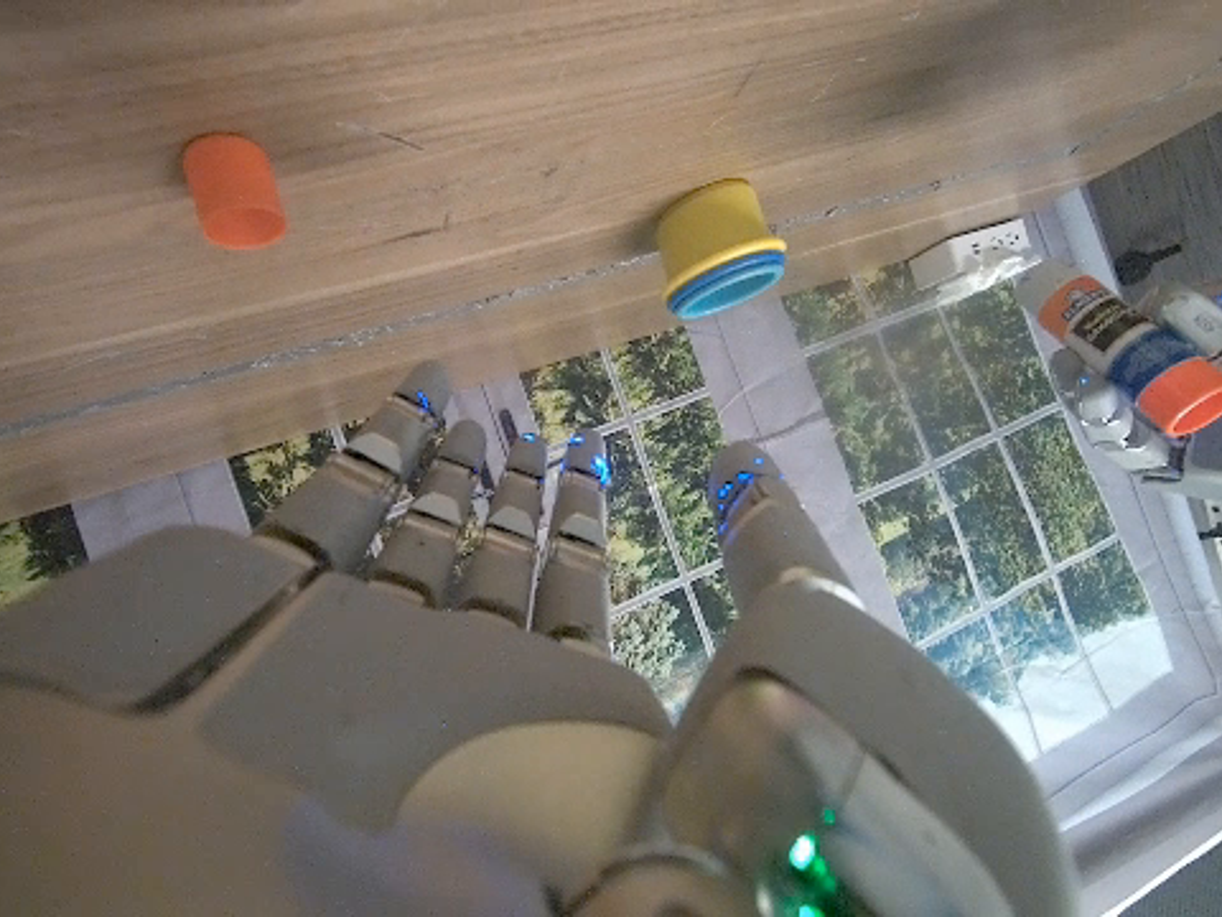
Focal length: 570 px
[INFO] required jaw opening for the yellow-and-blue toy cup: 0.067m
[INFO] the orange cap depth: 0.188m
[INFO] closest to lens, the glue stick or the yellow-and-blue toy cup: the glue stick
